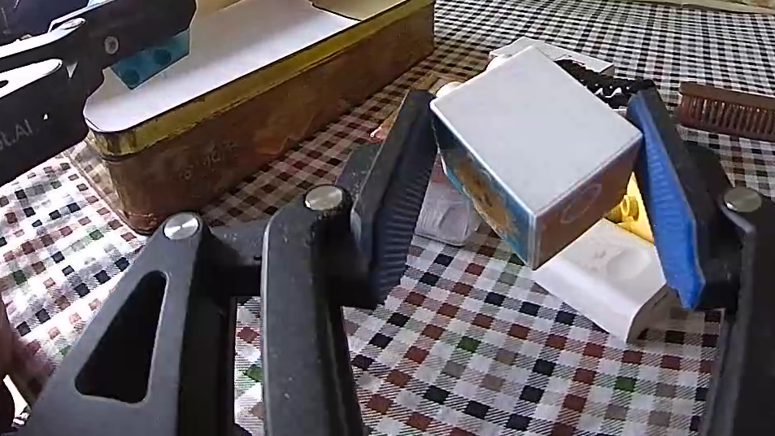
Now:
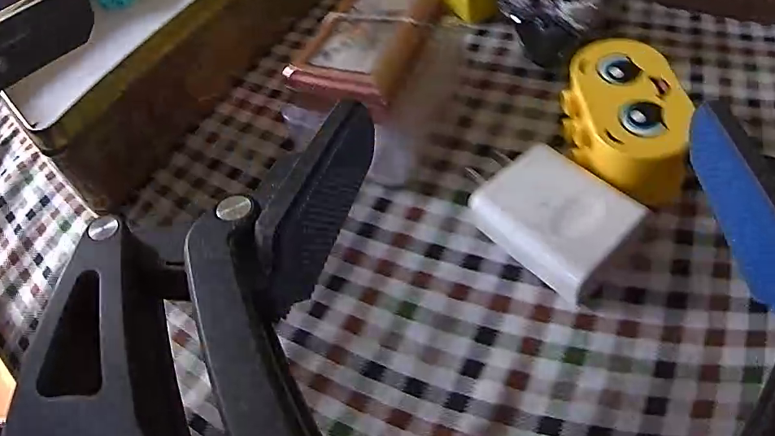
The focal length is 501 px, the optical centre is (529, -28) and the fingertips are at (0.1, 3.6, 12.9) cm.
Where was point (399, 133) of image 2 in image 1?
[469, 196]
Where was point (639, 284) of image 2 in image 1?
[678, 328]
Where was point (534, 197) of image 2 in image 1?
[590, 250]
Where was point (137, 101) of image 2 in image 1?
[210, 135]
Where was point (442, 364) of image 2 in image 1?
[503, 390]
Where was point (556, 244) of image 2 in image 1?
[613, 283]
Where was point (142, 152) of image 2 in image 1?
[205, 183]
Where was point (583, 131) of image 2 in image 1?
[630, 204]
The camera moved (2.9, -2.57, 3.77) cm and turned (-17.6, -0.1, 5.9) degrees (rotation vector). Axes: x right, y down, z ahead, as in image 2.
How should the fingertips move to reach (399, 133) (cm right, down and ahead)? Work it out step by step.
Same point in image 1: (469, 196)
Lens distortion: too large to triangulate
Estimated depth: about 16.8 cm
Right of the camera: about -4.6 cm
Down from the camera: about 5.7 cm
Offset = (right, down, depth) - fingertips = (-4.6, 5.7, 16.8) - (0.1, 3.6, 12.9) = (-4.7, 2.1, 3.9) cm
Between the fingers? no
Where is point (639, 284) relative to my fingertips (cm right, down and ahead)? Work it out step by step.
Same point in image 1: (678, 328)
Lens distortion: too large to triangulate
Estimated depth: about 13.5 cm
Right of the camera: about 3.5 cm
Down from the camera: about 10.0 cm
Offset = (right, down, depth) - fingertips = (3.5, 10.0, 13.5) - (0.1, 3.6, 12.9) = (3.4, 6.4, 0.6) cm
Between the fingers? no
